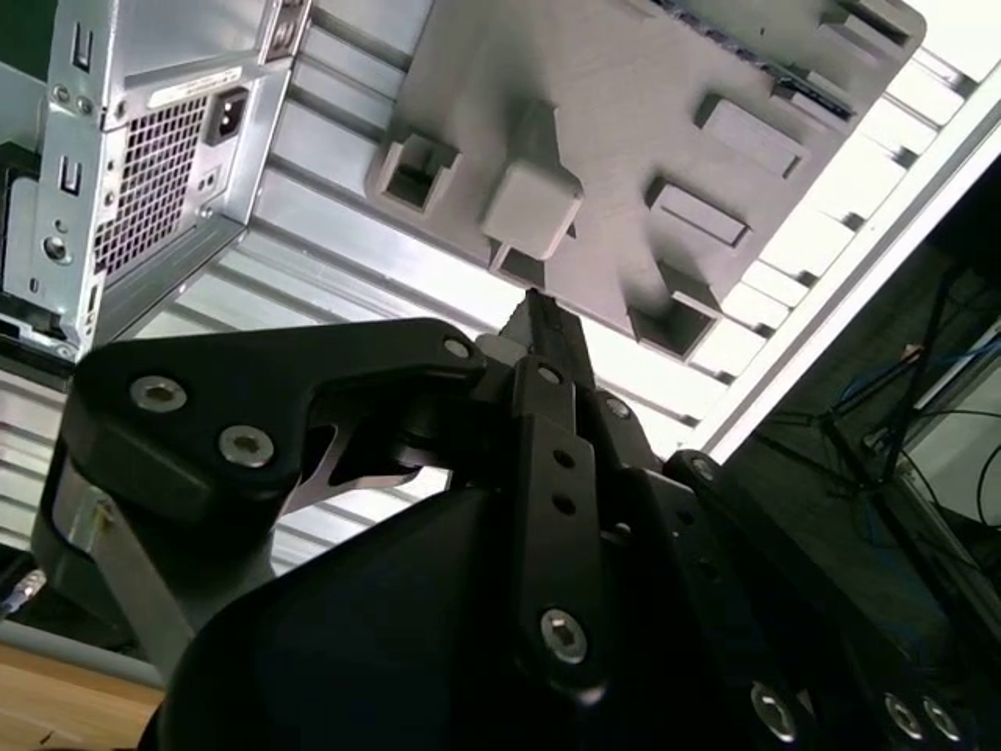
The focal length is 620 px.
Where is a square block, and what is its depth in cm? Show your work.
Pixel: (532, 205)
Edge pixels: (513, 248), (551, 171)
Size in the image = sqrt((551 - 513)**2 + (248 - 171)**2) = 86 px
True size ~ 2.9 cm
Depth = focal length * true size / size in the image = 620 * 2.9 / 86 = 20.9 cm
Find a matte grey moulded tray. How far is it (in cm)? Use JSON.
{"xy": [626, 64], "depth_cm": 30.6}
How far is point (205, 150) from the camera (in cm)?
29.1
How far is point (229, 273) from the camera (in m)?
0.382
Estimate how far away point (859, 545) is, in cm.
159.4
